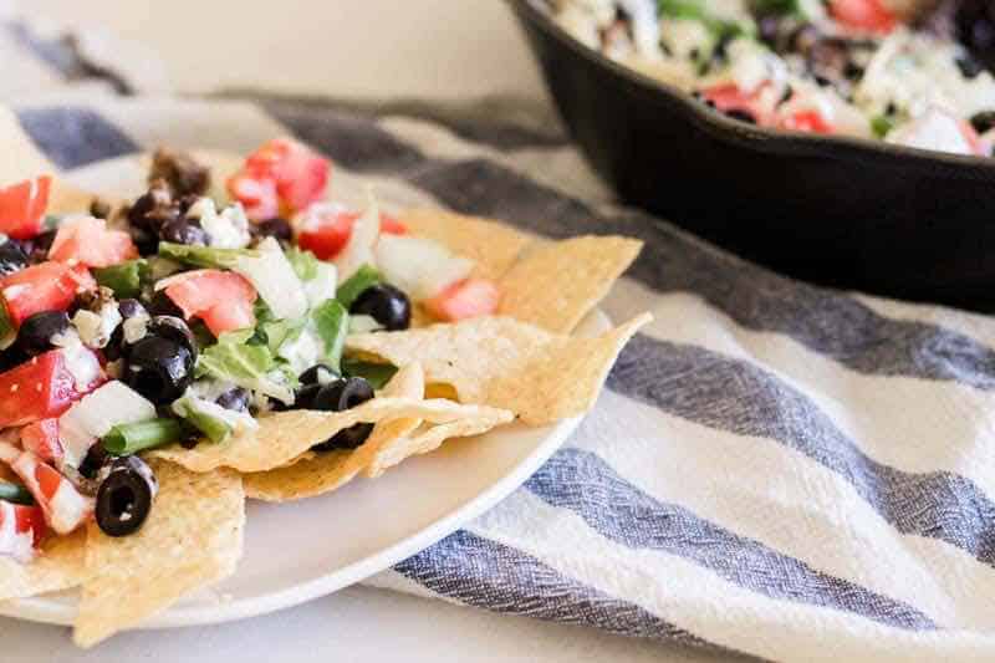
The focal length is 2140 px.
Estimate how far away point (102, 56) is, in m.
0.610
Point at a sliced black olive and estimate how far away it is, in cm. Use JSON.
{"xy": [126, 496], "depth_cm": 37.9}
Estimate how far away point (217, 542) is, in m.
0.366
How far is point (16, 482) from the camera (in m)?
0.386
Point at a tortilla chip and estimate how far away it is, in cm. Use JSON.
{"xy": [310, 432], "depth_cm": 38.4}
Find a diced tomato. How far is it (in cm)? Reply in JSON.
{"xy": [338, 231], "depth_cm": 46.4}
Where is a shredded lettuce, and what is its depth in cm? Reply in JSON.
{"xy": [246, 366], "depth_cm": 40.5}
